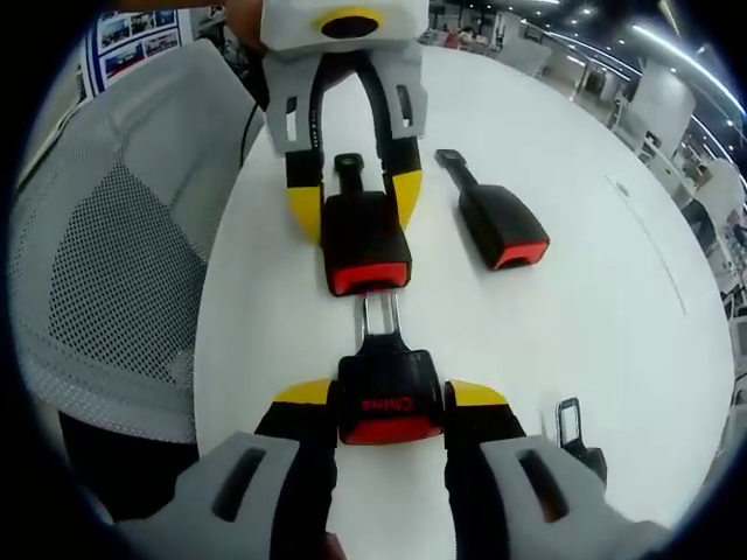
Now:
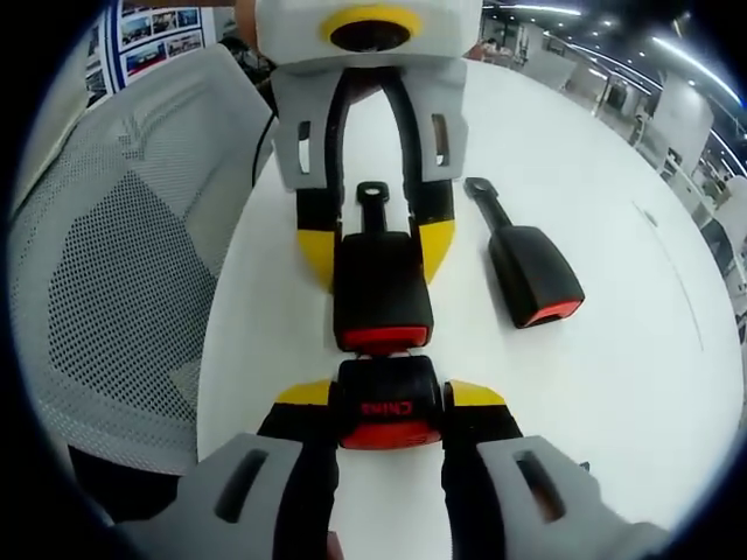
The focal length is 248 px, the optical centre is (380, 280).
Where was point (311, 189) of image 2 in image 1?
[298, 152]
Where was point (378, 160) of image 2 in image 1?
[351, 139]
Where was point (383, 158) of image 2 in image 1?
[355, 137]
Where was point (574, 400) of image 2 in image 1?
[553, 339]
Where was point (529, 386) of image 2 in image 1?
[506, 323]
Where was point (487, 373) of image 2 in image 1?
[465, 311]
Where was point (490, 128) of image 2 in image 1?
[460, 108]
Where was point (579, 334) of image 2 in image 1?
[551, 280]
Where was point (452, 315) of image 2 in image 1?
[428, 262]
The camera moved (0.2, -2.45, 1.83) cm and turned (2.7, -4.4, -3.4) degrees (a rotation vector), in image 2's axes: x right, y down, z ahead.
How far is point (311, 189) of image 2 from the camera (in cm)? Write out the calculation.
In image 1: (298, 152)
Lens distortion: too large to triangulate
Estimated depth ≈ 11.3 cm
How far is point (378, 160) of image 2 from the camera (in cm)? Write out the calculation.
In image 1: (351, 139)
Lens distortion: too large to triangulate
Estimated depth ≈ 24.1 cm
